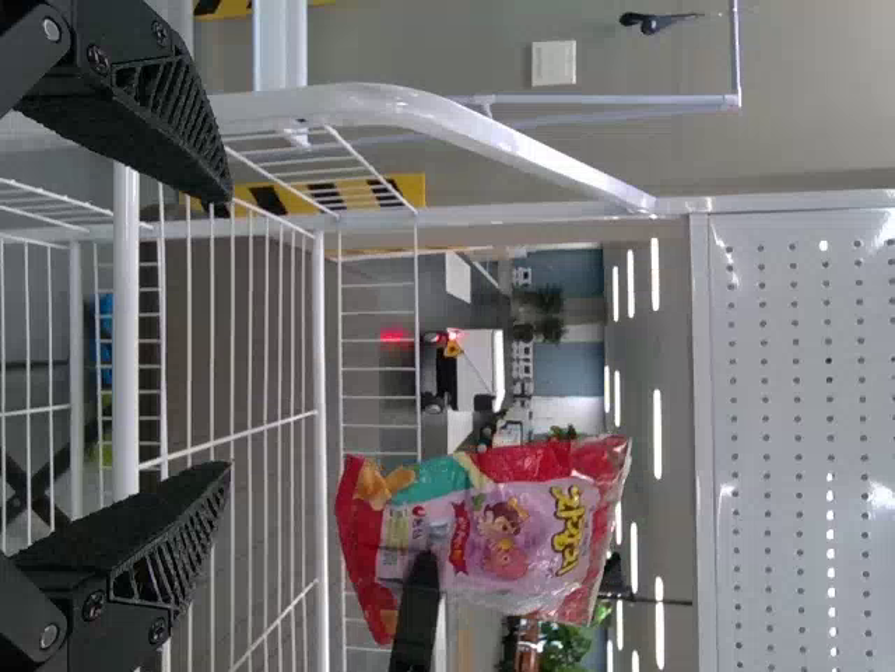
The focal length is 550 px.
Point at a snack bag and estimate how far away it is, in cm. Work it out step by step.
Pixel: (513, 521)
Edge pixels: (343, 552), (611, 531)
Apparent span = sqrt((611 - 343)^2 + (552 - 531)^2) = 269 px
Real span ≈ 20.9 cm
Distance from the camera = focal length * real span / apparent span = 550 * 20.9 / 269 = 42.7 cm
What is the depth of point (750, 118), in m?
1.397
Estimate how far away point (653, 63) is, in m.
1.444
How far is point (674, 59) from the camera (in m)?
1.434
